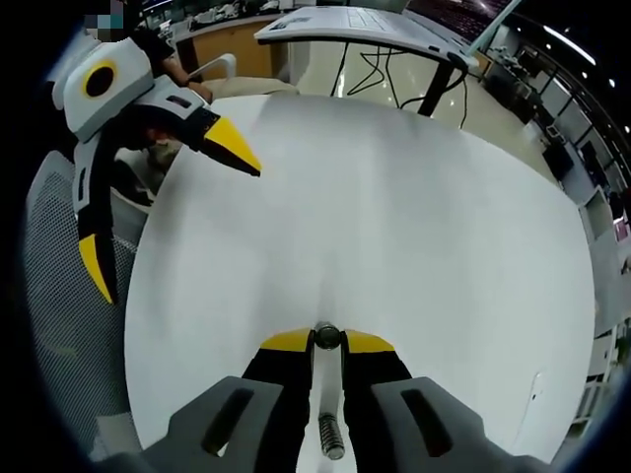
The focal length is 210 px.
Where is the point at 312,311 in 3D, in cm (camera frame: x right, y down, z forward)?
(-1.0, 6.1, 17.2)

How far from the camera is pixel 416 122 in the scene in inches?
11.14

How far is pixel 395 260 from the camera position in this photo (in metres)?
0.19

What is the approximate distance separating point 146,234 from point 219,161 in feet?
0.51

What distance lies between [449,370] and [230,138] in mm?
280

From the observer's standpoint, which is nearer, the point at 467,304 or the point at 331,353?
the point at 331,353

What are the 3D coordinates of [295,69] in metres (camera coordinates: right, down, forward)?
(-0.258, -1.568, 1.413)

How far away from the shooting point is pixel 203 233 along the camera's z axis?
189 mm

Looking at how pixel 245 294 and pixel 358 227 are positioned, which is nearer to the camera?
pixel 245 294

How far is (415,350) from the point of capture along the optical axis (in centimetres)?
16.4

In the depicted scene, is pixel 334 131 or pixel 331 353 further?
pixel 334 131

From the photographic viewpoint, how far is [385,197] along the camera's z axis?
0.721 feet

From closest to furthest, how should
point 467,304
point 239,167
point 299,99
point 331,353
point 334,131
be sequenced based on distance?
1. point 239,167
2. point 331,353
3. point 467,304
4. point 334,131
5. point 299,99

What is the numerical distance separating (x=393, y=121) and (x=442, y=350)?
31.7 centimetres

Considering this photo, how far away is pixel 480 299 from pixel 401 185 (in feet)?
0.54

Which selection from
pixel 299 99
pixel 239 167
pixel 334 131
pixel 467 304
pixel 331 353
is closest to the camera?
pixel 239 167

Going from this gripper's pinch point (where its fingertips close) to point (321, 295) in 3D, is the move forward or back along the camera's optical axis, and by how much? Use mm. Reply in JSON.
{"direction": "forward", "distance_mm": 52}

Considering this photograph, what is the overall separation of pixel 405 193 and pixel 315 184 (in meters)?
0.10

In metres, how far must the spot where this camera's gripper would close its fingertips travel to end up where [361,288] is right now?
0.07

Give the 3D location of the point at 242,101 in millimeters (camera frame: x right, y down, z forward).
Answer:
(-136, -233, 273)

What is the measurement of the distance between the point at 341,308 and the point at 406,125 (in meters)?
0.29

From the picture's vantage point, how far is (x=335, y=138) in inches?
9.76

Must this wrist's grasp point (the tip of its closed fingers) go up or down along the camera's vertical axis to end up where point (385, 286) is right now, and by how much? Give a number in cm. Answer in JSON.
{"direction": "up", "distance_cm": 2.0}

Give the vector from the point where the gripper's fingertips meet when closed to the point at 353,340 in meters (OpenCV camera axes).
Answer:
(0.011, -0.011, -0.028)

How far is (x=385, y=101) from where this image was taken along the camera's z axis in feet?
4.72

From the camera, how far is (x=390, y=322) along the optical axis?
172 millimetres

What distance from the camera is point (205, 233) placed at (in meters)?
0.19
